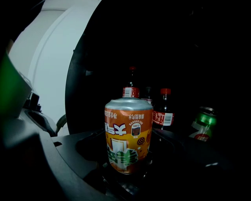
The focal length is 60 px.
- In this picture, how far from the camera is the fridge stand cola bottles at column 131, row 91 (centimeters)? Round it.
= 18
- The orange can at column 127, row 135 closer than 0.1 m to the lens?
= Yes.
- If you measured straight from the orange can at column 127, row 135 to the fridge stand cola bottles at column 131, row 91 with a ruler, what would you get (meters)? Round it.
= 0.14
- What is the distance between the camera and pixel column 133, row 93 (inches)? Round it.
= 7
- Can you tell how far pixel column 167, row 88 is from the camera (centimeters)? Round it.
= 13
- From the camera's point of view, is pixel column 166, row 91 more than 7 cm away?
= Yes.
